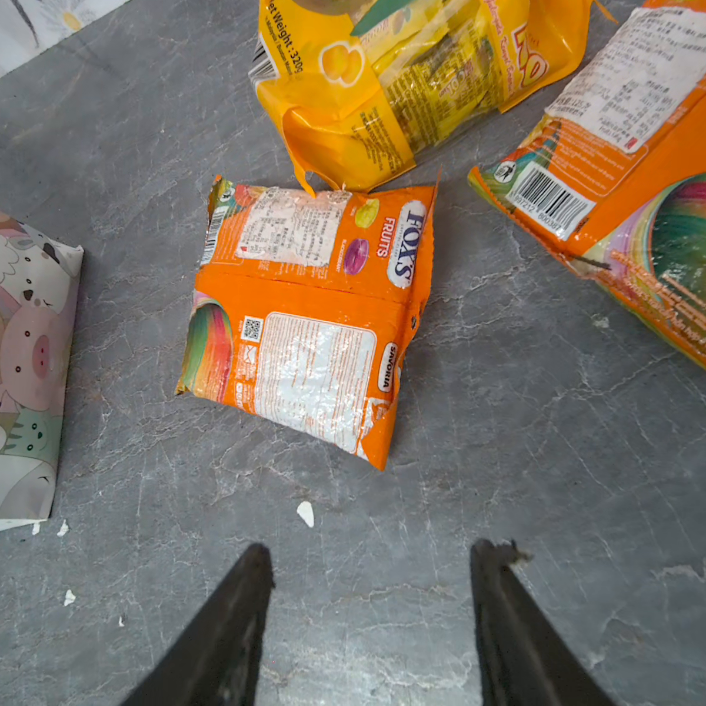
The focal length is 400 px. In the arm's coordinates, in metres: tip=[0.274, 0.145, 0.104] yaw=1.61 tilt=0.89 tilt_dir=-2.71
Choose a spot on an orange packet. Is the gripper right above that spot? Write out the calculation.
Orange packet: pixel (317, 270)
Going straight down, the gripper lands at: (452, 529)
Error right in the picture ≈ -0.052 m
Error up in the picture ≈ 0.114 m
Picture right, in the arm's axes = (cos(yaw), sin(yaw)) = (cos(1.61), sin(1.61)) = (-0.039, 0.999)
Picture up, in the arm's axes = (-sin(yaw), cos(yaw)) = (-0.999, -0.039)
Move = error right × picture right + error up × picture up = -0.052 × (-0.039, 0.999) + 0.114 × (-0.999, -0.039) = (-0.112, -0.056) m
Target = tip + move = (0.274, 0.145) + (-0.112, -0.056) = (0.162, 0.089) m
Distance to move = √((-0.112)² + (-0.056)²) = 0.125 m
Lined up (within 0.02 m)? 0.125 ≥ 0.02, so no
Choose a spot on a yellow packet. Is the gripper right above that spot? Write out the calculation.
Yellow packet: pixel (372, 77)
Going straight down, the gripper lands at: (452, 529)
Error right in the picture ≈ -0.010 m
Error up in the picture ≈ 0.187 m
Picture right, in the arm's axes = (cos(yaw), sin(yaw)) = (cos(1.61), sin(1.61)) = (-0.039, 0.999)
Picture up, in the arm's axes = (-sin(yaw), cos(yaw)) = (-0.999, -0.039)
Move = error right × picture right + error up × picture up = -0.010 × (-0.039, 0.999) + 0.187 × (-0.999, -0.039) = (-0.186, -0.017) m
Target = tip + move = (0.274, 0.145) + (-0.186, -0.017) = (0.088, 0.128) m
Distance to move = √((-0.186)² + (-0.017)²) = 0.187 m
Lined up (within 0.02 m)? 0.187 ≥ 0.02, so no
